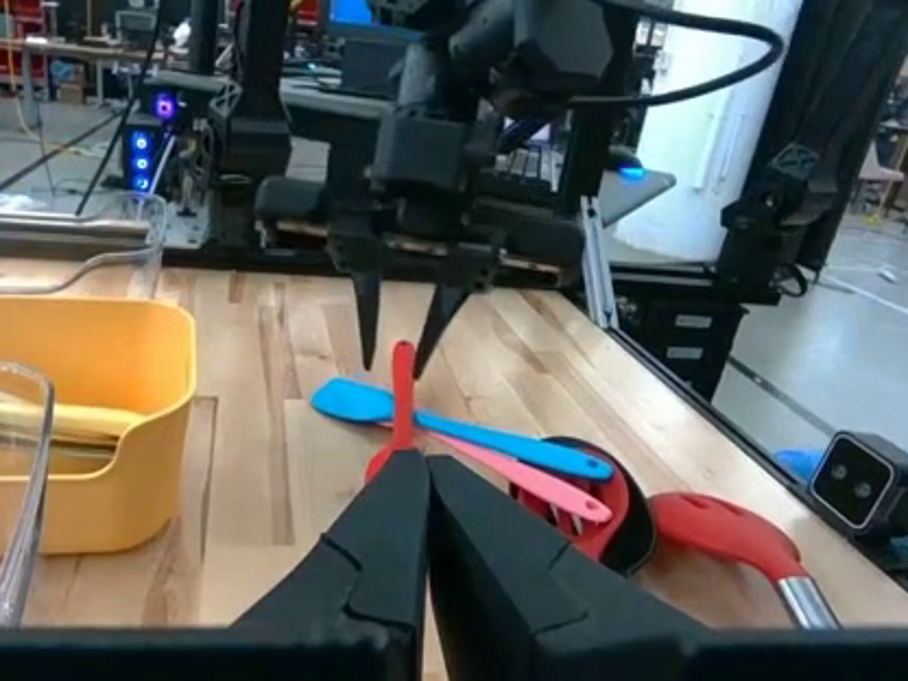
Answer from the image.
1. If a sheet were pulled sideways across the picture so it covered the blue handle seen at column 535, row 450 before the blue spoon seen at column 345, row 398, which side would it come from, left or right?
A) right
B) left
A) right
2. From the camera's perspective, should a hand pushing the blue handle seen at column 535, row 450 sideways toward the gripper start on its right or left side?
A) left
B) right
B) right
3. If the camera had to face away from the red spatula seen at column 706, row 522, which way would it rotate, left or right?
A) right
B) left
B) left
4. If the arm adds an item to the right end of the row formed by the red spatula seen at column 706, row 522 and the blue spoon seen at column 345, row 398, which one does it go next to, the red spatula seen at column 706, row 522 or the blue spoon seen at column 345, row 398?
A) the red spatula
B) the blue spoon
A) the red spatula
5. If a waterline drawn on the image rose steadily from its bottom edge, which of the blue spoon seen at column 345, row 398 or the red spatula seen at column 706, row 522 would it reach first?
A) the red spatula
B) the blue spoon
A) the red spatula
